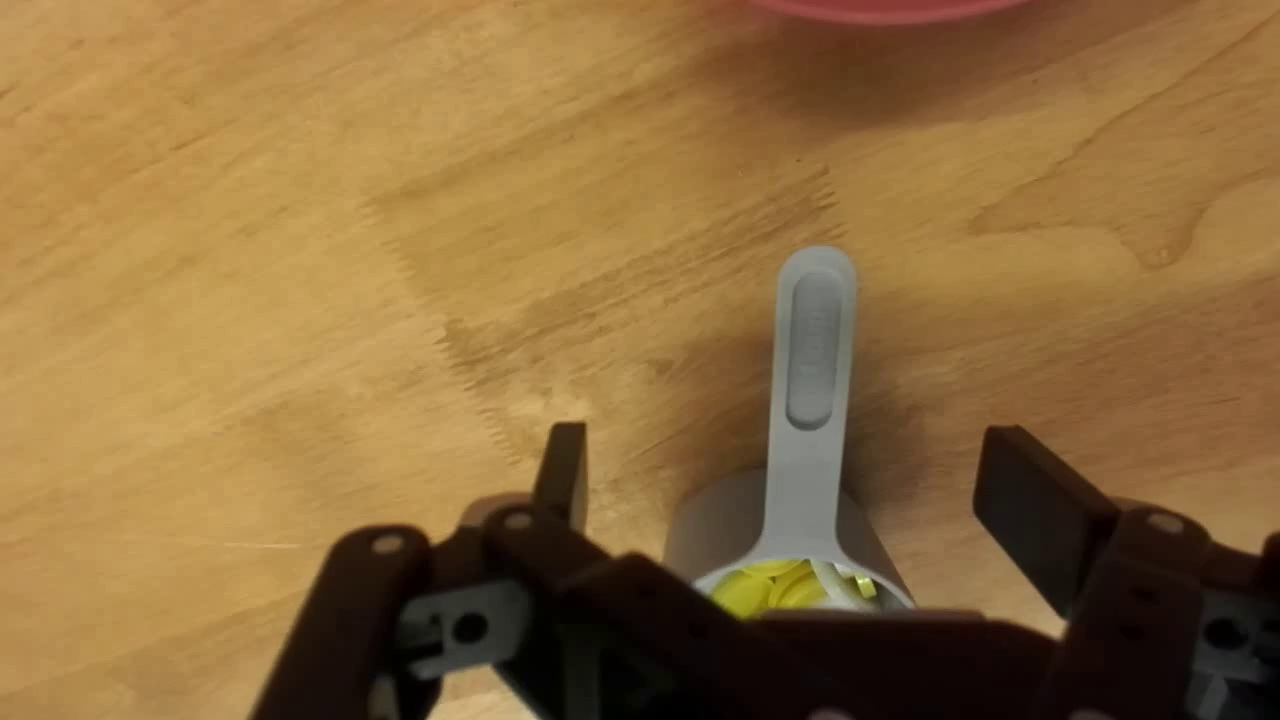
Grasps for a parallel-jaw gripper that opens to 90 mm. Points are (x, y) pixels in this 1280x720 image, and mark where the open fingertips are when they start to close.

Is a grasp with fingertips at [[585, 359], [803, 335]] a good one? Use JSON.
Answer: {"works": false, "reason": "finger_hits_object"}

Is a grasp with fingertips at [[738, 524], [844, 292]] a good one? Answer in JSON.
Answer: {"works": false, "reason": "too_narrow"}

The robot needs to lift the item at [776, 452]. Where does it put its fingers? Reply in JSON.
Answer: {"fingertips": [[713, 424], [866, 406]]}

